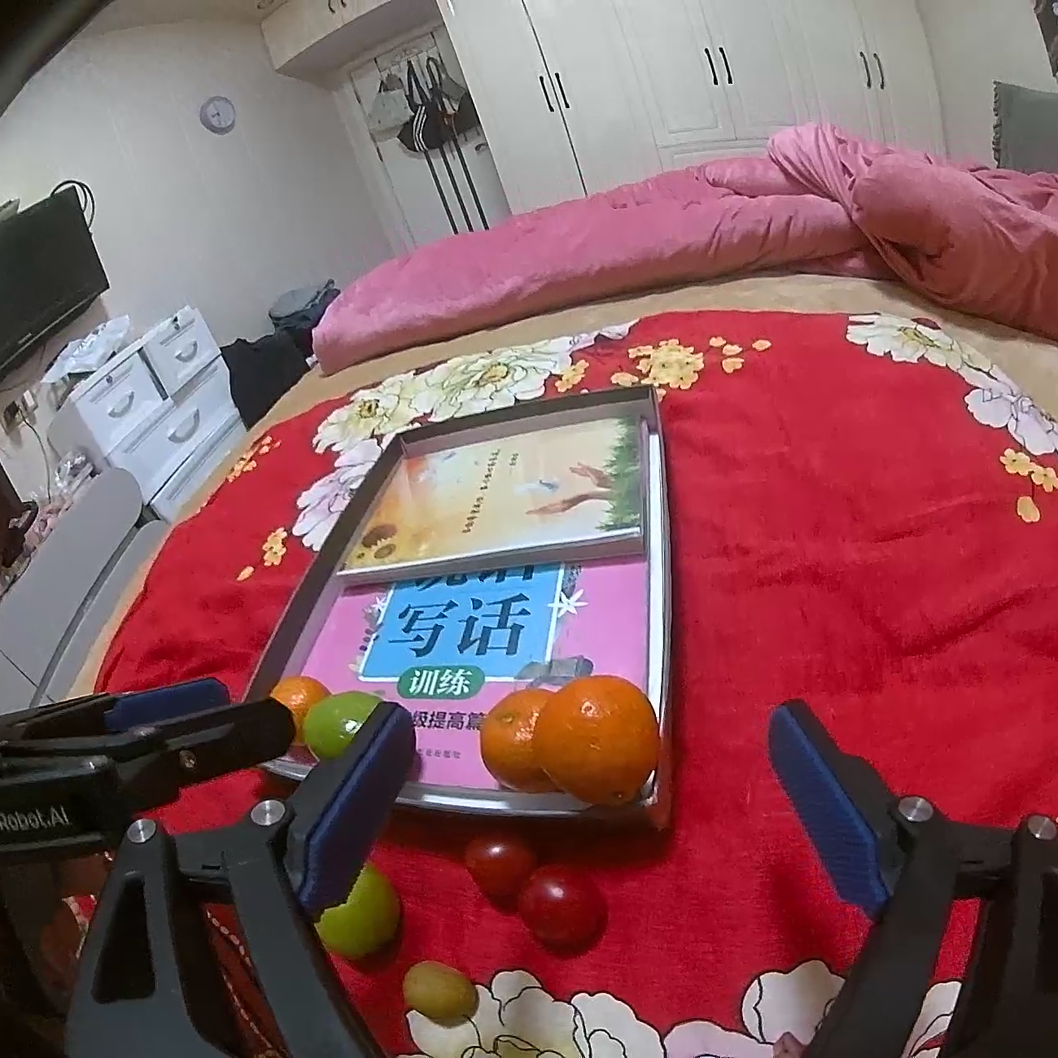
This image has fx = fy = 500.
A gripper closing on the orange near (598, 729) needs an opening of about 4cm.
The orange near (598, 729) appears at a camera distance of 15cm.
